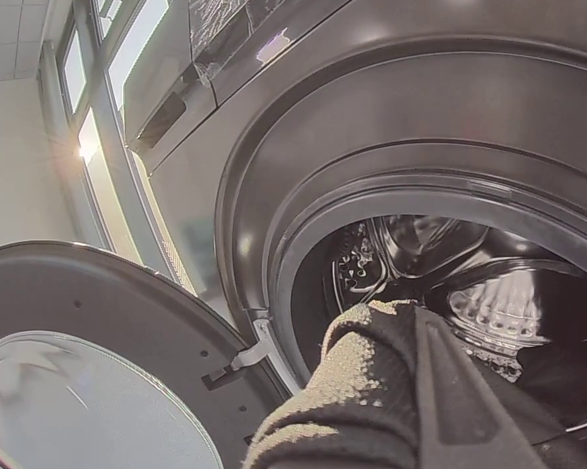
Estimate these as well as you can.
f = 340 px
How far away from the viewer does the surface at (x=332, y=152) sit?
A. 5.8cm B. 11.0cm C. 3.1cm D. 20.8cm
D. 20.8cm
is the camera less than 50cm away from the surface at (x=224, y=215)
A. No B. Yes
B. Yes
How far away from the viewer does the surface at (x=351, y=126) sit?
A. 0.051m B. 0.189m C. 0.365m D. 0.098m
B. 0.189m
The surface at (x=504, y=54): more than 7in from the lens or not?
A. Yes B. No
B. No
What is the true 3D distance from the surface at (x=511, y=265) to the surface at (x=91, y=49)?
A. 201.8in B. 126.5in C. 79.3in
B. 126.5in
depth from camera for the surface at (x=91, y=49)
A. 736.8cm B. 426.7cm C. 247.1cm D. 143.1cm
C. 247.1cm
